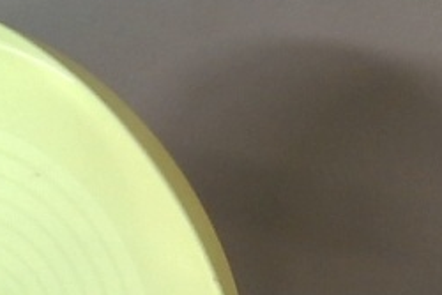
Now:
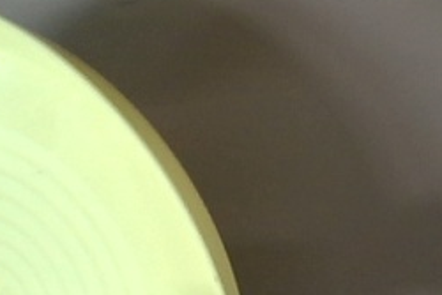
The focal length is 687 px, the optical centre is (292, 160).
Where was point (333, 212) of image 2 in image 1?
out of view
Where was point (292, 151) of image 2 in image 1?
out of view
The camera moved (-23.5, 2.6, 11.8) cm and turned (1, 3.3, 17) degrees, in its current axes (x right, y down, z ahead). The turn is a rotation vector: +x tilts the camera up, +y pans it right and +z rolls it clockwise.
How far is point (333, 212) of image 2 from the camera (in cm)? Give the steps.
Same point in image 1: out of view, so can't triangulate
Estimated depth ≈ 24.9 cm
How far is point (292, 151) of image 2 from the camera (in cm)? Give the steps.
Same point in image 1: out of view, so can't triangulate
Estimated depth ≈ 24.4 cm
